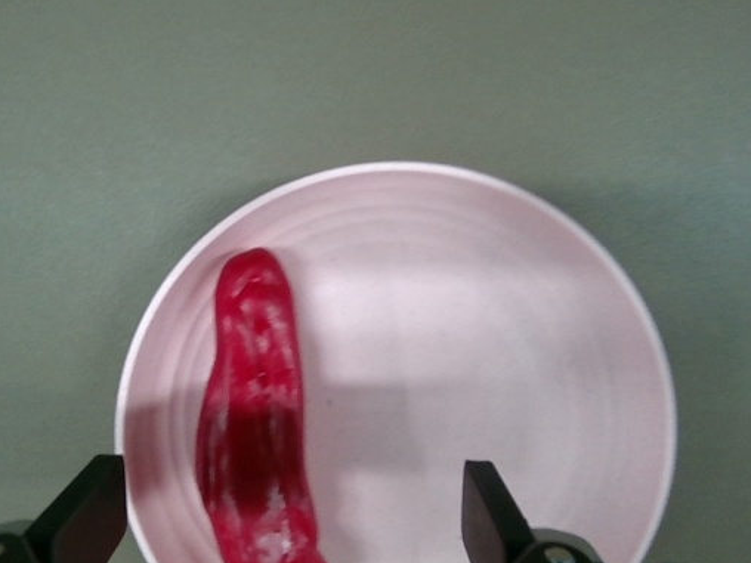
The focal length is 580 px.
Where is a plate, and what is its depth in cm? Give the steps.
Pixel: (472, 330)
Edges: (120, 393), (673, 393)
Apparent size = 673 − 120 = 553 px
Real size ≈ 19.5 cm
Depth = focal length × real size ÷ apparent size = 580 × 19.5 ÷ 553 = 20.5 cm
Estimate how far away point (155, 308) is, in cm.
20.1
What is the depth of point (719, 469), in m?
0.232
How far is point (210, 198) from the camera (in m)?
0.224
